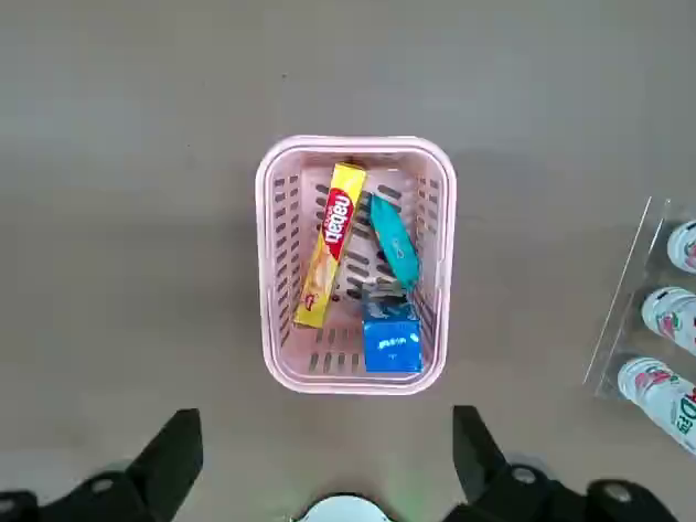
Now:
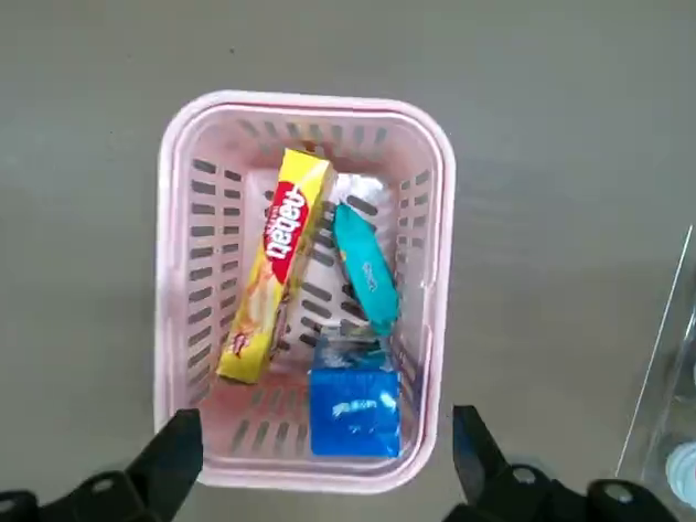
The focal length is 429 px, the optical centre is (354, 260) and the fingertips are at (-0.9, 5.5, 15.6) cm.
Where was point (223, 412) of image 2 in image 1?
[300, 346]
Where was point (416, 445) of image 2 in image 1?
[432, 363]
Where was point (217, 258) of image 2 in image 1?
[289, 242]
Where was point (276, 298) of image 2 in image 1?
[333, 270]
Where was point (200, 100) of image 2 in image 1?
[280, 145]
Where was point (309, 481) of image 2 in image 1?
[363, 388]
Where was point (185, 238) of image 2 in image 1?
[273, 236]
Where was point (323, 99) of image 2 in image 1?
[364, 140]
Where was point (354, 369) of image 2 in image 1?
[391, 318]
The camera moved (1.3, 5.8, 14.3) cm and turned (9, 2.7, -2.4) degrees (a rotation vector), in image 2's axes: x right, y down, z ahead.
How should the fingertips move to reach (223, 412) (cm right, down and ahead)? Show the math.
In image 1: (300, 346)
Lens distortion: small
With the camera's turn undone = (300, 346) rotated by (-9, -2.7, 2.4) degrees = (271, 417)
Shift in x = 271 - 223 = 48 px
Pixels from centre = 271 - 354 = -83 px
Depth = (focal length · move right - pixels from centre · move ahead) / shift = (429 · 1.3 - (-83) · 14.3) / 48 = (557.7 - (-1186.9)) / 48 = 1744.6 / 48 = 36.3 cm
Right of the camera = (x - centre x) · depth / focal length = (223 - 354) · 36.3 / 429 = -11.1 cm
Down from the camera = (y - centre y) · depth / focal length = (412 - 260) · 36.3 / 429 = 12.9 cm
Offset = (right, down, depth) - fingertips = (-11.1, 12.9, 36.3) - (-0.9, 5.5, 15.6) = (-10.2, 7.4, 20.7) cm
Between the fingers? no
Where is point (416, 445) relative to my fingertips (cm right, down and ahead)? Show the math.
In image 1: (432, 363)
Lens distortion: small
With the camera's turn undone = (432, 363) rotated by (-9, -2.7, 2.4) degrees = (409, 440)
Shift in x = 409 - 416 = -7 px, too small to triangulate
Depth ≈ 30.6 cm
Right of the camera = (x - centre x) · depth / focal length = (416 - 354) · 30.6 / 429 = 4.4 cm
Down from the camera = (y - centre y) · depth / focal length = (445 - 260) · 30.6 / 429 = 13.2 cm
Offset = (right, down, depth) - fingertips = (4.4, 13.2, 30.6) - (-0.9, 5.5, 15.6) = (5.3, 7.7, 15.0) cm
Between the fingers? no
